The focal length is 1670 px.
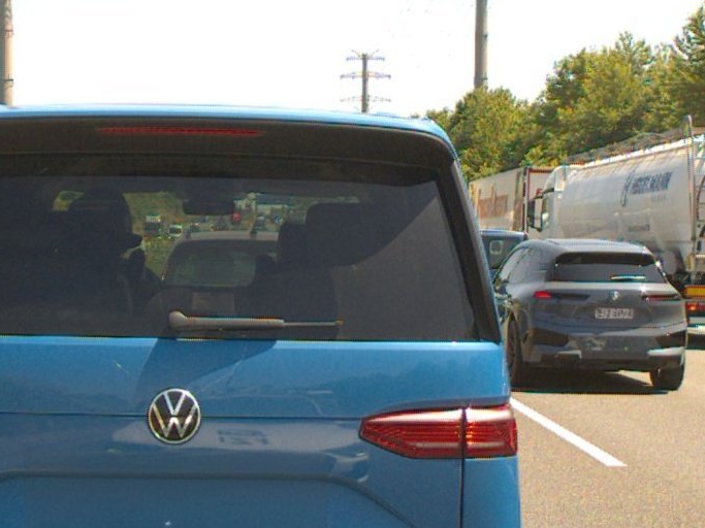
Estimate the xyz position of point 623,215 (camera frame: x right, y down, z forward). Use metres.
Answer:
(5.49, -0.94, 34.02)

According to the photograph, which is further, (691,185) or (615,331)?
(691,185)

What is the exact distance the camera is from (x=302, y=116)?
4074mm

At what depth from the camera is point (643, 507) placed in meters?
10.3

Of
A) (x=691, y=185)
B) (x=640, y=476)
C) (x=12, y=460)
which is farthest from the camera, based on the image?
(x=691, y=185)

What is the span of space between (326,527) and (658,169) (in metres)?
28.3

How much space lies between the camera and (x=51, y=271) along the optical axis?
14.3ft

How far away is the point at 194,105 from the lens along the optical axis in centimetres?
478

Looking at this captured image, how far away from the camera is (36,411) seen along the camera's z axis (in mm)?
4040

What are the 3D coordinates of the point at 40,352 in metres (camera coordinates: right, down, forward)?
(-0.76, 0.21, 4.04)

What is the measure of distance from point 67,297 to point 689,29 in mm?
74248

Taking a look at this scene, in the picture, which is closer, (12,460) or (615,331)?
(12,460)

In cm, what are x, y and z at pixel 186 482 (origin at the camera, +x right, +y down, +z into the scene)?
(-40, 51, 404)

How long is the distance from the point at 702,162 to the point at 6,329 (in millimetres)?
26373

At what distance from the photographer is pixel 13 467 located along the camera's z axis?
401cm

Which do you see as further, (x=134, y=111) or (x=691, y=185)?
(x=691, y=185)

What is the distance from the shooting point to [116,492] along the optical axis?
4.08m

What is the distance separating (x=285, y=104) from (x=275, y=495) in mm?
1013

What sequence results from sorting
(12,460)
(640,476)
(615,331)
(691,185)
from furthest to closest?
1. (691,185)
2. (615,331)
3. (640,476)
4. (12,460)

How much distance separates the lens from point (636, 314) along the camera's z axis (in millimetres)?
18790

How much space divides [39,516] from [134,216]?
49.5 inches

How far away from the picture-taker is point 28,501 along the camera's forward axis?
4.04 meters

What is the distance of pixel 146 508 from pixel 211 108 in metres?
1.26
